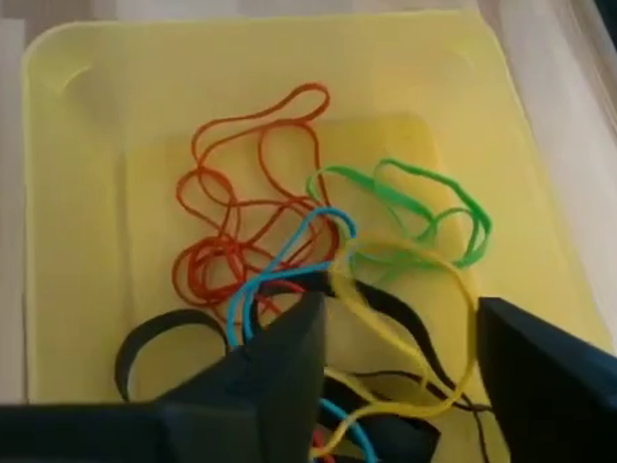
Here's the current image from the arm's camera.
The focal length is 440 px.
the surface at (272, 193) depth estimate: 22.3 cm
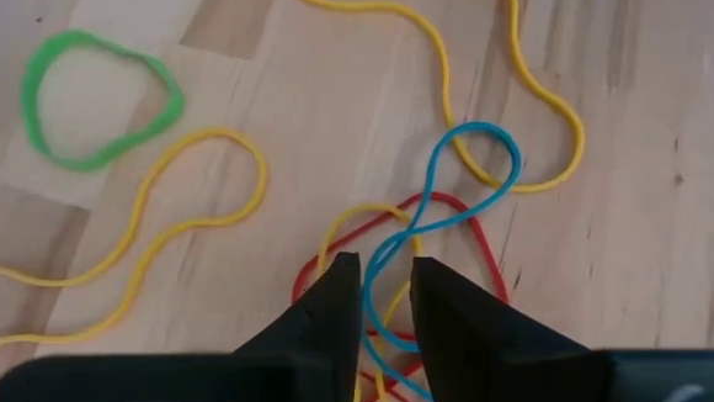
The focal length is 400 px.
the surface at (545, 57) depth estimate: 14.1 cm
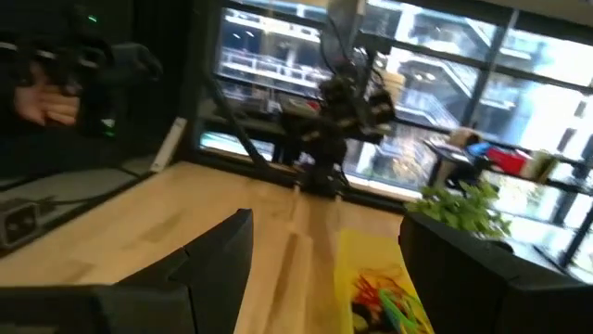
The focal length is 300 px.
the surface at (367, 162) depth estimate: 352.4 cm
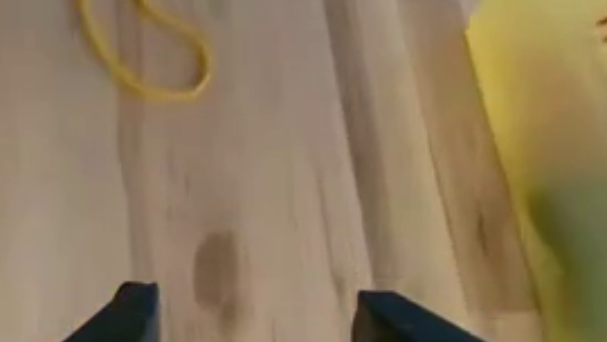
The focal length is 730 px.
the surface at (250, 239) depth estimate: 25.6 cm
